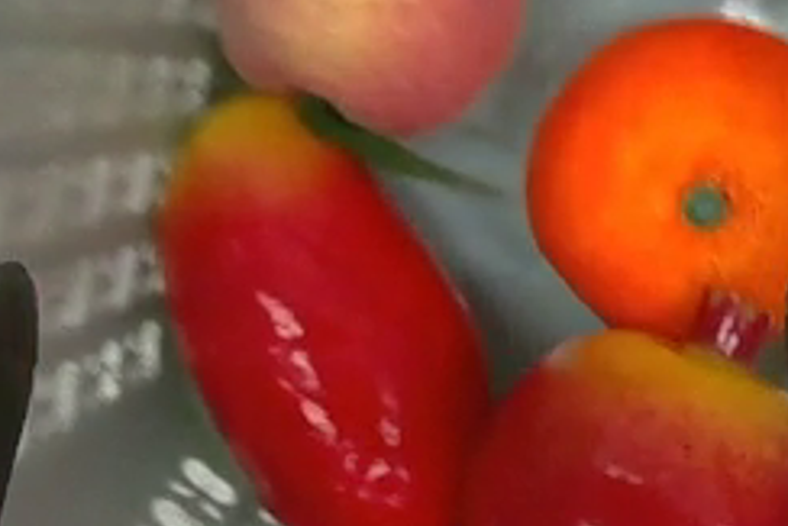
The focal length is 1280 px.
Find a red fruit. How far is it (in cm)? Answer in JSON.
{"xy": [327, 340], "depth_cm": 27.1}
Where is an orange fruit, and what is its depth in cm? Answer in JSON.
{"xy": [702, 156], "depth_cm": 27.1}
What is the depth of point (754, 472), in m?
0.24
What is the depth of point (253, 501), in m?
0.31
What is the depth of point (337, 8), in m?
0.25
